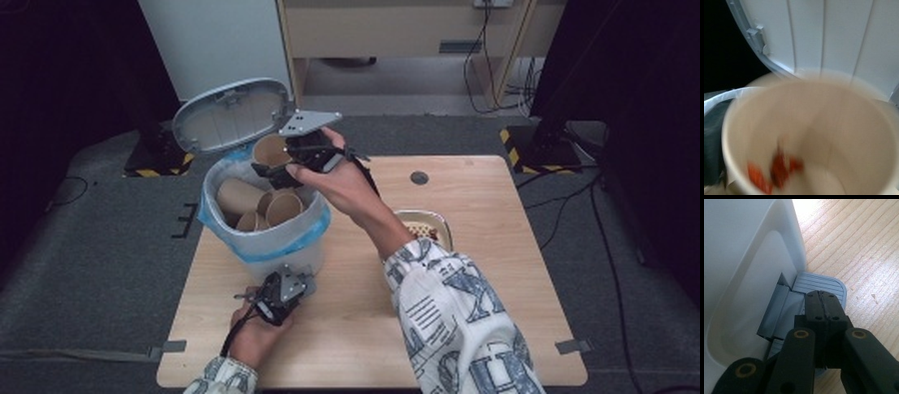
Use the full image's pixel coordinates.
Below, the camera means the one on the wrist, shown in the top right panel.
**The spot at (897,9) — depth, in mm? No need to be exact. Just the number.**
108

**The spot at (838,57) or the spot at (874,24), farther from camera?**
spot at (838,57)

**how far is the spot at (892,43) from the spot at (826,14) in real life
Report lengths in mm. No need to be exact. Just the number.**
51

**How far away from the viewer does the spot at (826,14) sit, in mm? No need to be exact. Just the number.**
136

**The spot at (854,76) — depth, in mm? No need to be exact. Just the number.**
165

**distance camera the spot at (892,43)
Report lengths in mm. No need to be exact. Just the number.**
124

**Tell me how far into the scene the spot at (793,60) sits, measured from the camera. Report lengths in mm. No need to be exact. Just the number.**
196

